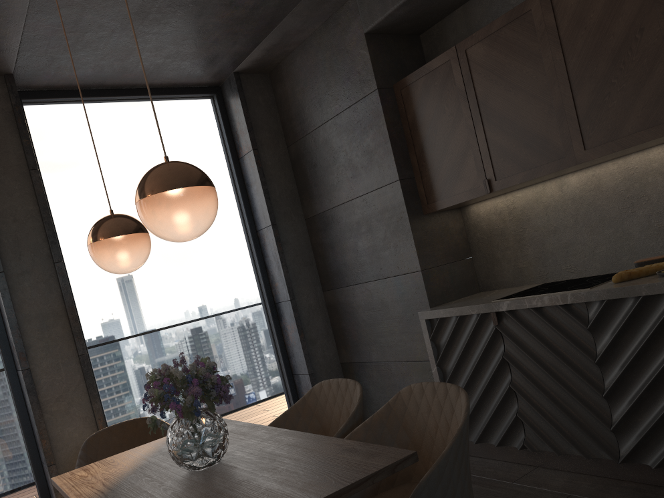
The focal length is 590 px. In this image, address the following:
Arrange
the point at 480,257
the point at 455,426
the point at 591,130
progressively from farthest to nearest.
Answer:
the point at 480,257 → the point at 591,130 → the point at 455,426

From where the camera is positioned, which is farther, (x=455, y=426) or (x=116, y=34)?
(x=116, y=34)

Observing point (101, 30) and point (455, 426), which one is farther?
point (101, 30)

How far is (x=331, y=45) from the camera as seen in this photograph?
4.17 meters

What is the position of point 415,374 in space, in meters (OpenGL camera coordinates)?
(0.58, -0.86, -4.03)

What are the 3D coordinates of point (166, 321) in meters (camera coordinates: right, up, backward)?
(-1.22, -0.54, -4.32)

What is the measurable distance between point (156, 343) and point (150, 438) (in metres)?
1.33

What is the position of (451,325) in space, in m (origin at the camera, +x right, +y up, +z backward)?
(0.73, -0.46, -3.56)

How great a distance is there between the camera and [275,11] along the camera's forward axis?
3.85 meters

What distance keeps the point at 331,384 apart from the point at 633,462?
149 centimetres

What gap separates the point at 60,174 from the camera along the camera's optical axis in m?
4.12

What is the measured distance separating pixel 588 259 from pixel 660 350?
2.99 feet

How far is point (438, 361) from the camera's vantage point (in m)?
3.66

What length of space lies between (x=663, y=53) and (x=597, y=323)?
121 cm

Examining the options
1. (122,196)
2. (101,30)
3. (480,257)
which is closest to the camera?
(101,30)

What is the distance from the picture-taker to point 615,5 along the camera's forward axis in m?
2.73

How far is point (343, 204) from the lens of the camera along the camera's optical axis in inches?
172

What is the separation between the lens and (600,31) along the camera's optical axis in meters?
2.80

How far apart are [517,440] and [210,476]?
6.77 ft

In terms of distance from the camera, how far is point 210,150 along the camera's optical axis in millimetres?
4764

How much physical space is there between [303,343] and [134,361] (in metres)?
1.26

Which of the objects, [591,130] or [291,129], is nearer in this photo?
[591,130]

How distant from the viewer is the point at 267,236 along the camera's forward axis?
469cm
